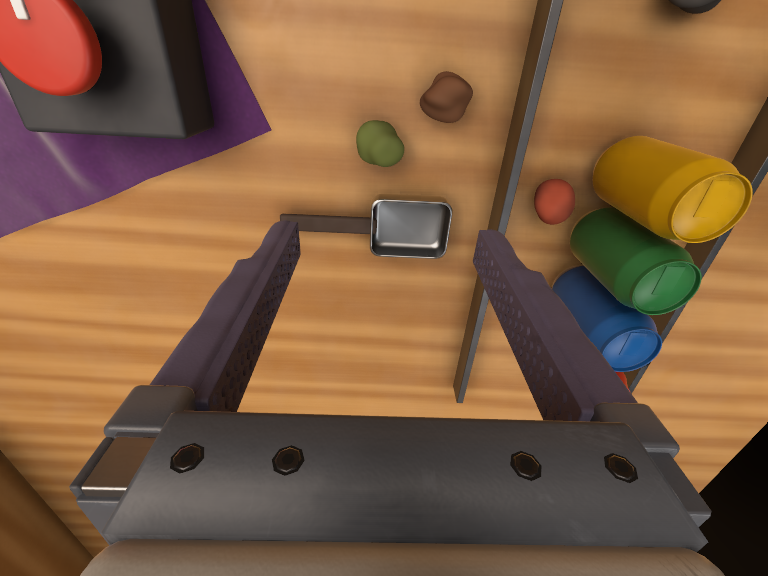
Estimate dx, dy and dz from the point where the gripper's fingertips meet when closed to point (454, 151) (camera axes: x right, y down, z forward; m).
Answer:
(0.058, -0.096, 0.142)

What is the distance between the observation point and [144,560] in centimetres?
4.3

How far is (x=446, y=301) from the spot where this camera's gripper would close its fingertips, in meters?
0.238

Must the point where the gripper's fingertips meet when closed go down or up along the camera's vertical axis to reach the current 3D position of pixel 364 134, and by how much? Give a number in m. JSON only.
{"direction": "up", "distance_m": 0.097}

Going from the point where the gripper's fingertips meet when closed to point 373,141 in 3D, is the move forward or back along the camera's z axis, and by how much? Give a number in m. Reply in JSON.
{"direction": "forward", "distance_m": 0.111}

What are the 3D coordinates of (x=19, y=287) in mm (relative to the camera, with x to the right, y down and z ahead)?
(-384, -1, 380)

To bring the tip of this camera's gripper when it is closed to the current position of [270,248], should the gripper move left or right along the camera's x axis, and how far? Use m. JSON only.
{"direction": "left", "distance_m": 0.045}

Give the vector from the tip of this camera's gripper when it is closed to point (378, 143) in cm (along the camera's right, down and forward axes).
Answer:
(-0.6, -9.0, 11.0)

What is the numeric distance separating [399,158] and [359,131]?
37mm

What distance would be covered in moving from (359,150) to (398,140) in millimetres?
32

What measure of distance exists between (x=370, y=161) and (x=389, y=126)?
0.099 feet

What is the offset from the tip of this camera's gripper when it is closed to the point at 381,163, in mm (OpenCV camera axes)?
(-4, -78, 121)

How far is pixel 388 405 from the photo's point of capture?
48.4 cm

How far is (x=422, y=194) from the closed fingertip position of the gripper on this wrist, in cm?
17.7

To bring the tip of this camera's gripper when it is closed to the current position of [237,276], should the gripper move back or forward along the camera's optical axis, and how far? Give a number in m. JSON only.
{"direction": "back", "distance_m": 0.048}

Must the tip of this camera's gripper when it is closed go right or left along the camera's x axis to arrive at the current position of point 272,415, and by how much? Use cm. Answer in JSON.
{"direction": "left", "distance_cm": 2.1}

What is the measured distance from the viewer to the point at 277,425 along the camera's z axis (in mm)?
60

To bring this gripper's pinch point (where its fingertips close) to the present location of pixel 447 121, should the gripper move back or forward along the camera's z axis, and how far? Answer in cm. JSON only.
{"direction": "forward", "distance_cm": 11.6}

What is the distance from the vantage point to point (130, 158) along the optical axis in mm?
309

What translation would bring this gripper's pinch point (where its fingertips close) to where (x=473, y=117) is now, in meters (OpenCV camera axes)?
(0.071, -0.118, 0.128)
